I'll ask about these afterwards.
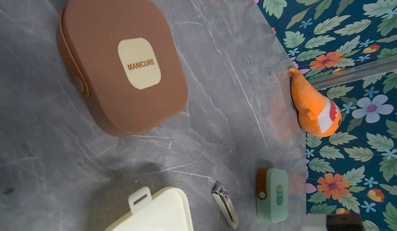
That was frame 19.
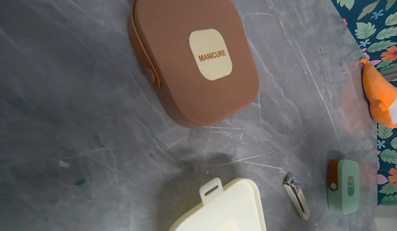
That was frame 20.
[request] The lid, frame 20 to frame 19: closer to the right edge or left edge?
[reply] Left edge.
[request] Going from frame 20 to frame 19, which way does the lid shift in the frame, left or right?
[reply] Left.
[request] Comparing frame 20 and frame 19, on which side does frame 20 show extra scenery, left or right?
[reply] Left.
